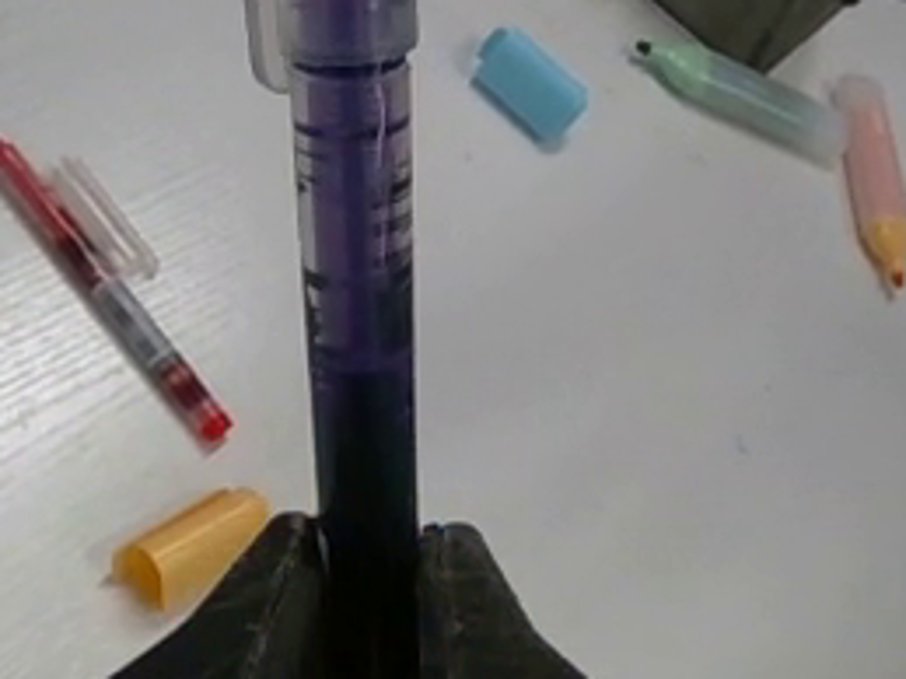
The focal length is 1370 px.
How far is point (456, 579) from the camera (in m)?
0.12
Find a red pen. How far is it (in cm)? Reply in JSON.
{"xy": [57, 222], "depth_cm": 40.8}
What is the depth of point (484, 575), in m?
0.12
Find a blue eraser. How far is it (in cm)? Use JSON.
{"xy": [515, 71], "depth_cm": 50.4}
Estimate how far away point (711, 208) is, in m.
0.54
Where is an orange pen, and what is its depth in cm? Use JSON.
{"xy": [876, 169], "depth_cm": 58.2}
